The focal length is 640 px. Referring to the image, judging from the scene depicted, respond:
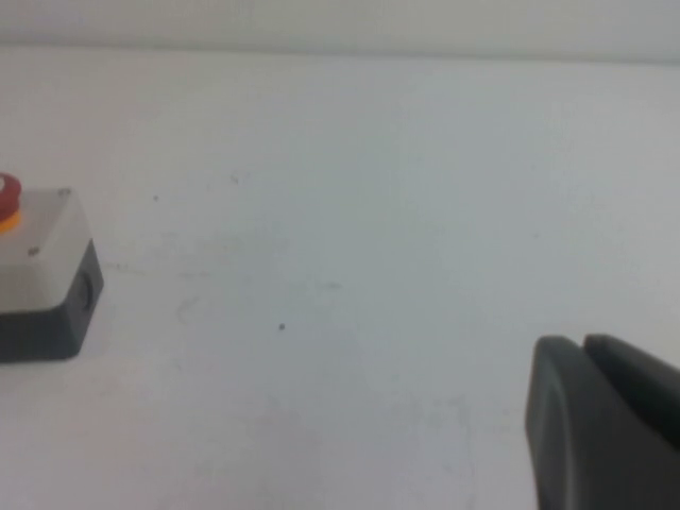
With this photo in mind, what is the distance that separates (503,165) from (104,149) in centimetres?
31.9

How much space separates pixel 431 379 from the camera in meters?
0.31

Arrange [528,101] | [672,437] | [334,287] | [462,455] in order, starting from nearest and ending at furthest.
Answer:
[672,437] < [462,455] < [334,287] < [528,101]

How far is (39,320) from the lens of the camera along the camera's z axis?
1.017 feet

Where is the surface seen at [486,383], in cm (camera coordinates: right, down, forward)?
(7.3, 5.7, 30.5)

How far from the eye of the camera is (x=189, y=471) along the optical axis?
0.27 meters

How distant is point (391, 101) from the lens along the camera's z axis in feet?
1.95

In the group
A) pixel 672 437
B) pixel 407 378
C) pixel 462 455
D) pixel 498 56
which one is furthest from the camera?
pixel 498 56

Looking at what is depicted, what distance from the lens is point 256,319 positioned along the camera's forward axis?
1.142 ft

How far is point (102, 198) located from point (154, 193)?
36 millimetres

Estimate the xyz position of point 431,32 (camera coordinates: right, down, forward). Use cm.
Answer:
(10.5, -24.2, 67.8)

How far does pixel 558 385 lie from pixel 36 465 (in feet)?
0.83

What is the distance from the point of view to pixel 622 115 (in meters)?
0.55

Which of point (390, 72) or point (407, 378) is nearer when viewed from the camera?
point (407, 378)

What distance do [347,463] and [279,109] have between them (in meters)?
0.39

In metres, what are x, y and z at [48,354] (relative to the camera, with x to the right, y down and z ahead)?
(-0.141, 0.046, 0.323)

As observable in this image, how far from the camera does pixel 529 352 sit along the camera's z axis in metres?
0.32

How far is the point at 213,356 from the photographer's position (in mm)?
326

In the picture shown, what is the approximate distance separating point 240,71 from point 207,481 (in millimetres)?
501

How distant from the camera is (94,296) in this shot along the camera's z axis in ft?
1.16

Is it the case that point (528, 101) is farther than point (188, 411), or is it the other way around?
point (528, 101)

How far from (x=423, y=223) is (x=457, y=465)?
0.622 feet

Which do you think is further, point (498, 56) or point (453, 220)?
point (498, 56)
